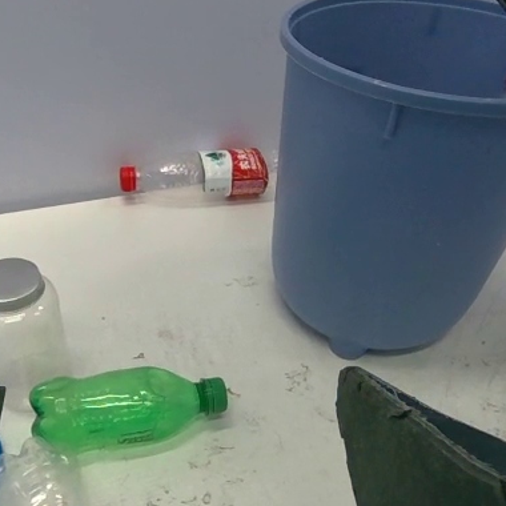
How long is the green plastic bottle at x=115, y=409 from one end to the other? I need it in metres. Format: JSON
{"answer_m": 0.153}
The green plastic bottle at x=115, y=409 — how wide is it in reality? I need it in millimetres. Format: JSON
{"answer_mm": 58}
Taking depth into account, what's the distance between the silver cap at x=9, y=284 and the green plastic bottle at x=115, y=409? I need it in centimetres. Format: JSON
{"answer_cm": 12.6}
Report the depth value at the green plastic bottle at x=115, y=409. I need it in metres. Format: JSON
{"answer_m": 0.453}
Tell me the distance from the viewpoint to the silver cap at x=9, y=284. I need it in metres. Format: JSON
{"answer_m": 0.439}
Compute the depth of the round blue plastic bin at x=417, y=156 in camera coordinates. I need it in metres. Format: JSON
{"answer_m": 0.390}
